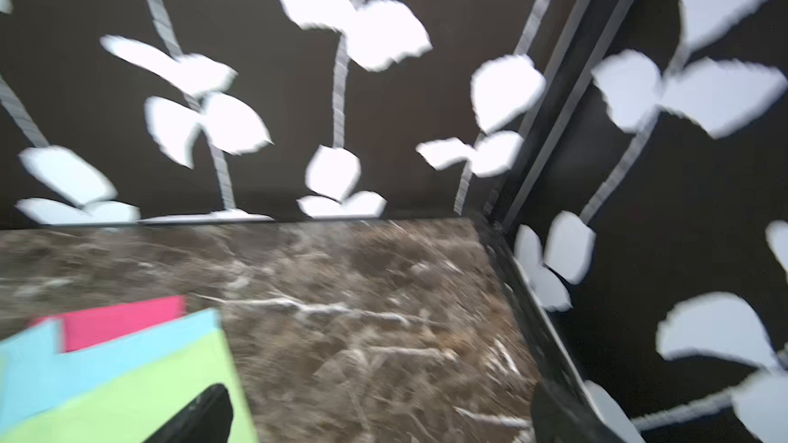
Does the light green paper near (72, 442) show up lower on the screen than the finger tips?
Yes.
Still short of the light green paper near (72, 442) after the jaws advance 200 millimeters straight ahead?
no
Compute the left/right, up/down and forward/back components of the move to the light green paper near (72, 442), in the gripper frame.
The gripper should go 0.281 meters to the left, 0.203 meters down and 0.098 meters forward.
